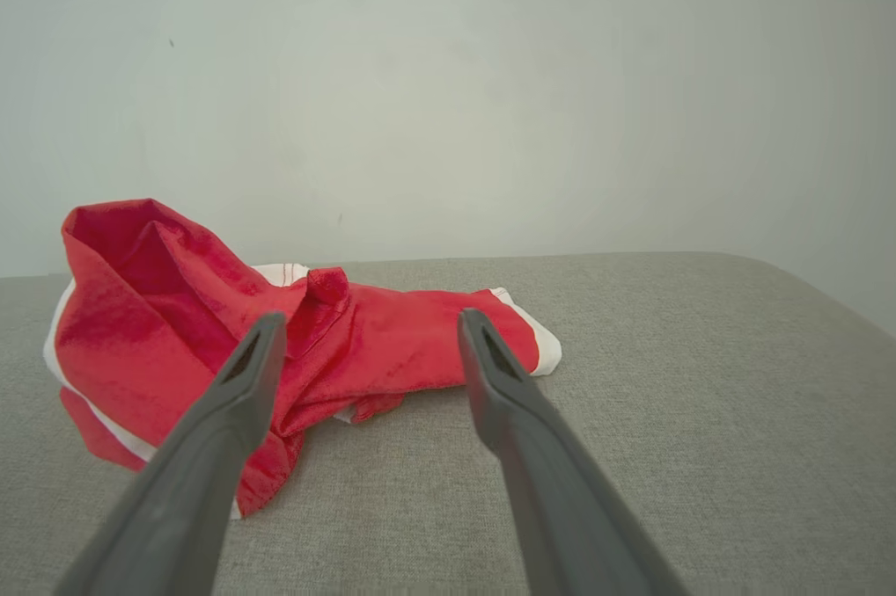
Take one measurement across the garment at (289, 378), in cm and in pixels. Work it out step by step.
Actual size ≈ 13.3 cm
Endpoints: (256, 512), (317, 269)
Size in the image = √((317 - 256)² + (512 - 269)²) = 251 px
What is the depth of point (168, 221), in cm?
21.7
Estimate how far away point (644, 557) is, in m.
0.06
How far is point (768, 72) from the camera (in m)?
0.48
